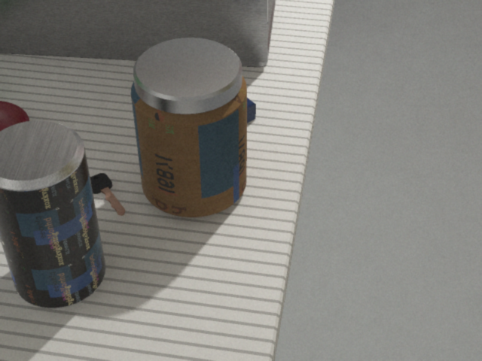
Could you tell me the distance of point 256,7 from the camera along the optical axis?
2.344ft

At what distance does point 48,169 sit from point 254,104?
0.260 metres

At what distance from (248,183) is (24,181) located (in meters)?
0.223

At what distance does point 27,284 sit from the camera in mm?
545

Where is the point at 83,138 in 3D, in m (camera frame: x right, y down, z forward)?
(-0.138, -0.036, 0.701)

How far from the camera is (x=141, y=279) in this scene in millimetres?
583

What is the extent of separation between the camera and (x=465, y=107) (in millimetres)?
1929

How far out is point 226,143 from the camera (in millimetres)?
583

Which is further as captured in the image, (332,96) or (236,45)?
(332,96)

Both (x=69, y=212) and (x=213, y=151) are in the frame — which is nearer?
(x=69, y=212)

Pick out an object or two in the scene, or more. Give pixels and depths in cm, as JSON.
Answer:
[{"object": "can", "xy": [49, 215], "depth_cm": 49.9}, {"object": "key", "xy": [104, 187], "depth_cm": 65.0}]

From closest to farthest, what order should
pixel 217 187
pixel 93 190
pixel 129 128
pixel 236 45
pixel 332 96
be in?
pixel 217 187, pixel 93 190, pixel 129 128, pixel 236 45, pixel 332 96

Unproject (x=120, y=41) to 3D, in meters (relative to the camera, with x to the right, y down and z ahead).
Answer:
(-0.116, -0.133, 0.767)

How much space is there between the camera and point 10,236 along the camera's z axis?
51.5 centimetres

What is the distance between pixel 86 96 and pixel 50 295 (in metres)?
0.252

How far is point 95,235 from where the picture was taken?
21.52 inches

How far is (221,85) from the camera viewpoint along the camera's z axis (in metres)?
0.559

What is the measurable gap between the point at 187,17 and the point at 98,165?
0.164 meters
